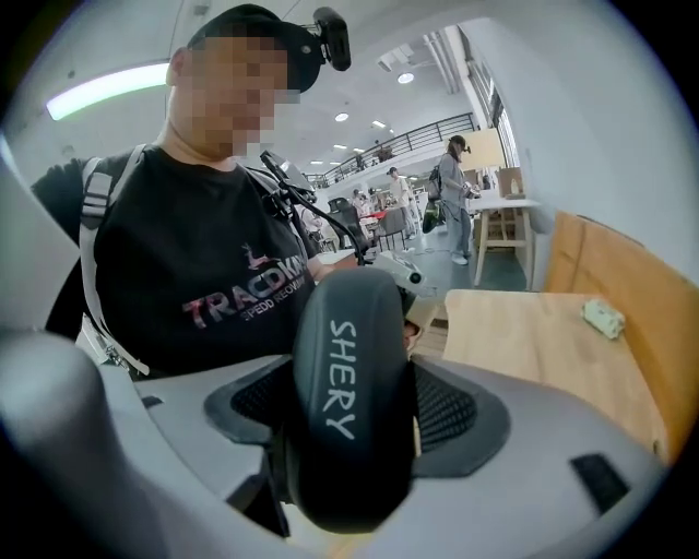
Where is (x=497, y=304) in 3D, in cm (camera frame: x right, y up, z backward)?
(55.8, -10.3, -49.0)

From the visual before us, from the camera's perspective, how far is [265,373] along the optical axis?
0.08 m

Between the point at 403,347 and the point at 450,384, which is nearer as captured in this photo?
the point at 450,384

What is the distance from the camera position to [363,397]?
0.246ft

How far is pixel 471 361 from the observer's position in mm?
374

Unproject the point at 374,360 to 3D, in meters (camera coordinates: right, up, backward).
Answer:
(0.014, -0.048, -0.087)

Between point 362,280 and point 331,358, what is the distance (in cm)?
5.2

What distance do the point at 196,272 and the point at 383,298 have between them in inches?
9.05

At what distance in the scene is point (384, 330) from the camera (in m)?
0.10

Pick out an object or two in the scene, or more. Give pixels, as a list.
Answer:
- case (603, 319)

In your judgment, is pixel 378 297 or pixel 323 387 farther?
pixel 378 297

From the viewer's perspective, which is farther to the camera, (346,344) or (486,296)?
(486,296)

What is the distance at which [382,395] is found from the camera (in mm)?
79

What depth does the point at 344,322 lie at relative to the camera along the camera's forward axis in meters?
0.10

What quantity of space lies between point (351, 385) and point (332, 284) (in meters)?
0.06

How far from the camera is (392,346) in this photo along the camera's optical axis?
9.6cm

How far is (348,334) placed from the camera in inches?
3.61
